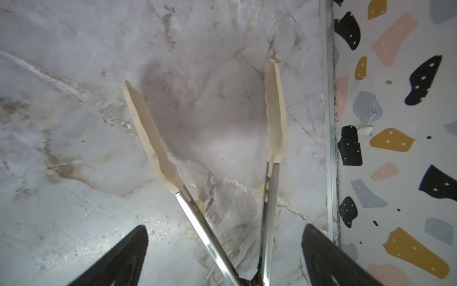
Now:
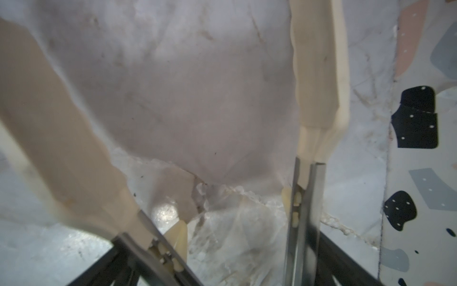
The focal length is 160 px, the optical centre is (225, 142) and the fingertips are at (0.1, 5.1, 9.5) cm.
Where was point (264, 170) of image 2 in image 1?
[250, 171]
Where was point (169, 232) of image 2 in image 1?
[196, 201]
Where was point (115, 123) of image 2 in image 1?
[170, 138]
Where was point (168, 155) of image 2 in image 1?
[196, 158]
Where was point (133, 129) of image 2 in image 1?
[179, 142]
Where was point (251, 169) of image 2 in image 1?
[243, 169]
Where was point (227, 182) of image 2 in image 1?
[228, 176]
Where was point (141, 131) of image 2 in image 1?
[183, 144]
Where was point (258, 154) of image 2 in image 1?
[246, 161]
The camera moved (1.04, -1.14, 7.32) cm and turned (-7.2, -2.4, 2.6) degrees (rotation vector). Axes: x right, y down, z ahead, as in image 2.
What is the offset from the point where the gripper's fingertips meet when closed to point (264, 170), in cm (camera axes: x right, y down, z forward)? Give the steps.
Match in image 1: (250, 171)
Lens distortion: small
Corrected for the turn = (250, 171) rotated by (7.2, 2.4, -2.6) degrees = (257, 149)
Parallax in y = 149 - 170 = -21 px
Pixels from centre = 149 - 142 = 7 px
Depth = (focal length × move down - pixels from centre × move ahead) / parallax = (160 × (-1.14) - 7 × 7.32) / (-21) = (-182.4 - 51.24) / (-21) = -233.64 / (-21) = 11.1 cm
Right of the camera = (x - centre x) × depth / focal length = (264 - 225) × 11.1 / 160 = 2.7 cm
Down from the camera = (y - centre y) × depth / focal length = (170 - 142) × 11.1 / 160 = 1.9 cm
From the fingertips = (right, down, depth) - fingertips = (2.7, 1.9, 11.1) - (0.1, 5.1, 9.5) = (2.6, -3.2, 1.6) cm
Between the fingers? no
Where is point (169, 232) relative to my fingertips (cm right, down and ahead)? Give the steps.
Match in image 1: (196, 201)
Lens distortion: small
Corrected for the turn = (196, 201) rotated by (7.2, 2.4, -2.6) degrees = (206, 180)
Parallax in y = 180 - 232 = -52 px
Pixels from centre = 180 - 142 = 38 px
Depth = (focal length × move down - pixels from centre × move ahead) / parallax = (160 × (-1.14) - 38 × 7.32) / (-52) = (-182.4 - 278.16) / (-52) = -460.56 / (-52) = 8.9 cm
Right of the camera ≈ -3.1 cm
Down from the camera ≈ 4.6 cm
From the fingertips = (right, down, depth) - fingertips = (-3.1, 4.6, 8.9) - (0.1, 5.1, 9.5) = (-3.2, -0.5, -0.6) cm
Between the fingers? maybe
